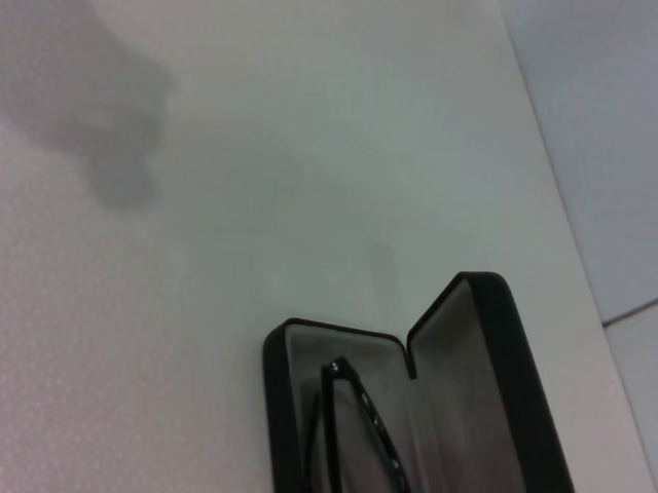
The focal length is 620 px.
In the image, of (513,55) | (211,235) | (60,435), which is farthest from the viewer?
(513,55)

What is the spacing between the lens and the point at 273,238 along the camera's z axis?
254 millimetres

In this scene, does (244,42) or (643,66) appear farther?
(643,66)

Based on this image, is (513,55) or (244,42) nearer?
(244,42)

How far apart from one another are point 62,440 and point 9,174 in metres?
0.08

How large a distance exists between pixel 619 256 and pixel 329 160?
0.770 ft

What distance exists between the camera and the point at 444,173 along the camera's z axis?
36.5 cm

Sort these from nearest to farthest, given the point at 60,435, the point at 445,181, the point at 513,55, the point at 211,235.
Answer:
the point at 60,435, the point at 211,235, the point at 445,181, the point at 513,55

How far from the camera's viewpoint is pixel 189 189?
0.778 ft

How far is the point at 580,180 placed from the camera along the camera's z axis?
0.45m

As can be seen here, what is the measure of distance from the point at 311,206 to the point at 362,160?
0.176 ft

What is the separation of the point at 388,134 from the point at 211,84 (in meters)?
0.11

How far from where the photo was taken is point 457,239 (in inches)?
13.51

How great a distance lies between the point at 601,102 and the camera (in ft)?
1.47

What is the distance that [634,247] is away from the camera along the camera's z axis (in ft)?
1.36

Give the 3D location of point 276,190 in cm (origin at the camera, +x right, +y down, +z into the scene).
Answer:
(-2.6, -2.5, 26.7)

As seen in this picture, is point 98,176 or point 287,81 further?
point 287,81

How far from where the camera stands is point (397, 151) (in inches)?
13.44

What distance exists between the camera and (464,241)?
34.8 centimetres

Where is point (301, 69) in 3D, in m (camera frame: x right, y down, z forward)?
(-0.017, -0.090, 0.315)

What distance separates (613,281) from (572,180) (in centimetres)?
8.0

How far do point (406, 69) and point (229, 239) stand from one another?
0.669ft

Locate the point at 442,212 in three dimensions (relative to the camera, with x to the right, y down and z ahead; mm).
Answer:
(59, -20, 345)
